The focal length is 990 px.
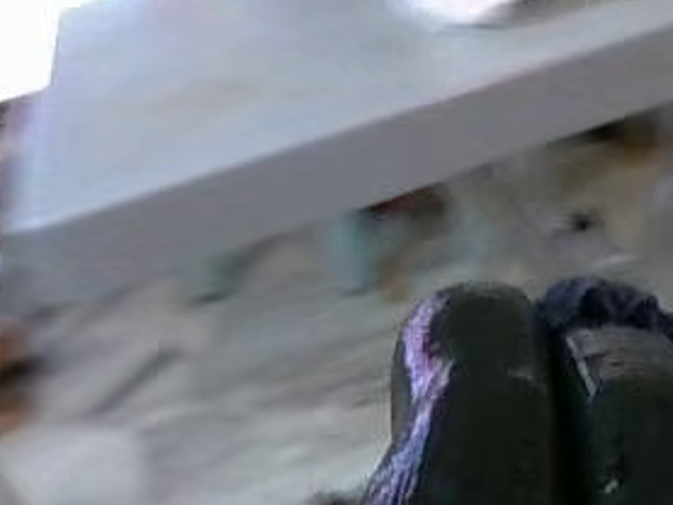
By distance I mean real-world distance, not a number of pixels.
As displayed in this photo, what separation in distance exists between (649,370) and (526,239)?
2.298ft

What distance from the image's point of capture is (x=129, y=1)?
852 millimetres

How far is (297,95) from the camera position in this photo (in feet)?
1.676

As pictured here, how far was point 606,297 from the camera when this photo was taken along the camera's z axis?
96 mm

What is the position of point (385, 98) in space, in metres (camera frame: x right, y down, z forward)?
(0.024, -0.073, 0.475)

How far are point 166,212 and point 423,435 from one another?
394 mm

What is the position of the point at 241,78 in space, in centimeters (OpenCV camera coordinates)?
(-5.1, -9.5, 56.0)

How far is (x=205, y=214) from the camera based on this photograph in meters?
0.460

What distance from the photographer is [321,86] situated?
0.514m

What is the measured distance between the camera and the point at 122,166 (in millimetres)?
482

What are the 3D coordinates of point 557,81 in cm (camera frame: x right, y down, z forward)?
(10.6, -8.2, 46.8)

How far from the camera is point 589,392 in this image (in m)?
0.074

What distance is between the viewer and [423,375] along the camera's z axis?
3.10 inches

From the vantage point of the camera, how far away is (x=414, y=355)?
0.278ft
